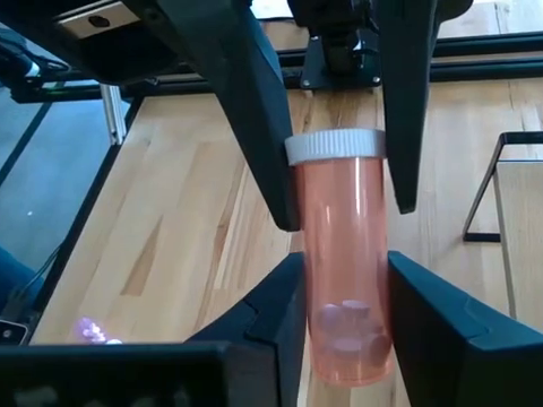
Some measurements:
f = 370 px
From the lens, the pink medicine bottle at x=335, y=156 is about 4 inches away.
